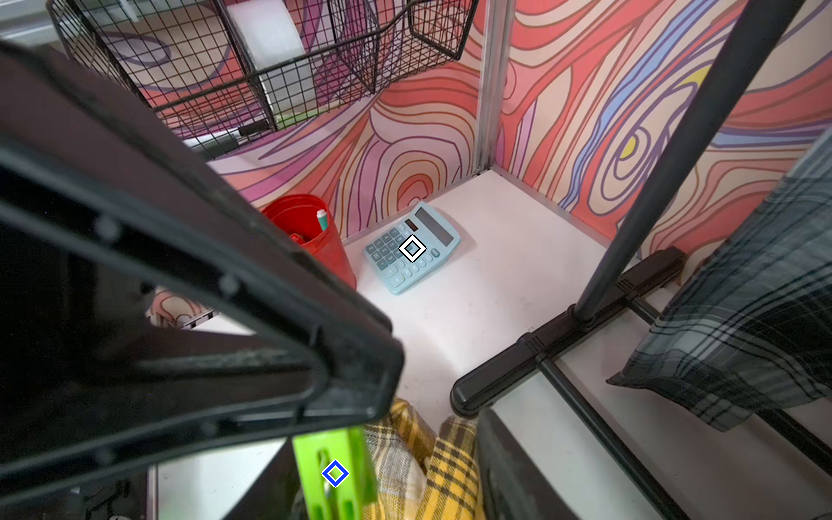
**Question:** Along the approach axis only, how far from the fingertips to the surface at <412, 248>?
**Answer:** 0.404 m

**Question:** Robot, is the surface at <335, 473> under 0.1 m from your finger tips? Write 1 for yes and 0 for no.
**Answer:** 1

